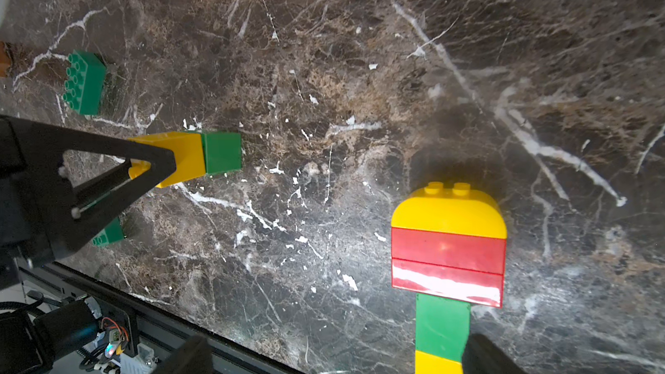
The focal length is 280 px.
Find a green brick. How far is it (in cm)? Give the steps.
Position in the image: (443, 315)
Opposite edges: (435, 355), (446, 298)
Size in pixels = √((446 - 435)² + (355 - 298)²) = 58 px
True size ≈ 3.8 cm
Depth = focal length · true size / size in pixels = 280 · 3.8 / 58 = 18.3 cm
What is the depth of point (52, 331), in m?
0.377
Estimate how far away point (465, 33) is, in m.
0.172
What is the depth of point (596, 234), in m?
0.160
